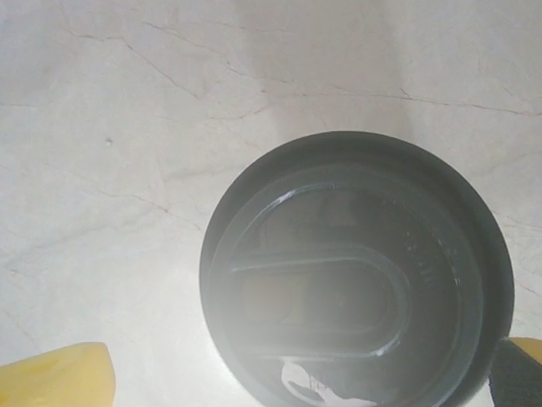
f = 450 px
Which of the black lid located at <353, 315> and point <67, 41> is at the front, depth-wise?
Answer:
The black lid located at <353, 315>
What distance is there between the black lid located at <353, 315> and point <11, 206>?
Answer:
262 mm
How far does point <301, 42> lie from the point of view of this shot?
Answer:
231 mm
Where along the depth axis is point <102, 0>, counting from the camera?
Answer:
263 mm
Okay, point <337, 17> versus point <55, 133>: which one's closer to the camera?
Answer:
Point <337, 17>
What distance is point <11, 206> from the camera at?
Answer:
296 mm
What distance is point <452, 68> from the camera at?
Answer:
210 mm
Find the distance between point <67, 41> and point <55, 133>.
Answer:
56 mm
